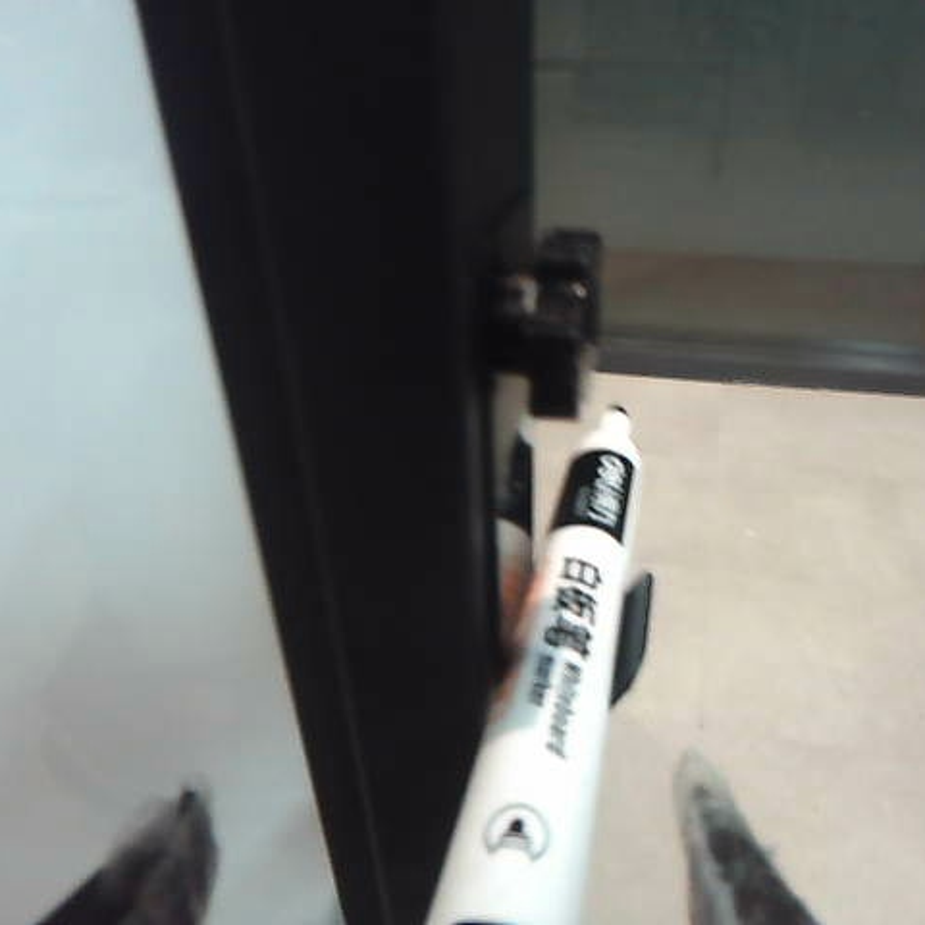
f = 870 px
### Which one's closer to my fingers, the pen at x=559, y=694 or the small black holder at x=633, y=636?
The pen.

